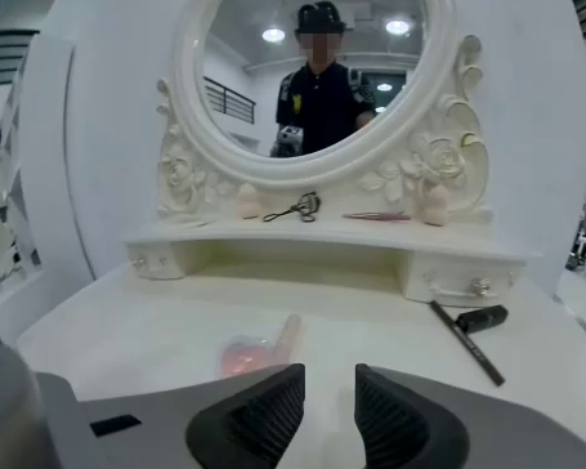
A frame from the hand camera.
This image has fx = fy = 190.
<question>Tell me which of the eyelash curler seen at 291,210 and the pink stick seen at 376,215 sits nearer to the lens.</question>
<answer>pink stick</answer>
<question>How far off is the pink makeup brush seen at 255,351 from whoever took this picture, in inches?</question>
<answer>7</answer>
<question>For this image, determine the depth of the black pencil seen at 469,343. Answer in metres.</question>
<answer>0.13</answer>
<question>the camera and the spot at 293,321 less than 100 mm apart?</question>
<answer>no</answer>
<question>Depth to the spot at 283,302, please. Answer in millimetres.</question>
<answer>251</answer>
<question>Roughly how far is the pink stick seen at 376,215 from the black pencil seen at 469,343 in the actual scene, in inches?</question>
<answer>8</answer>
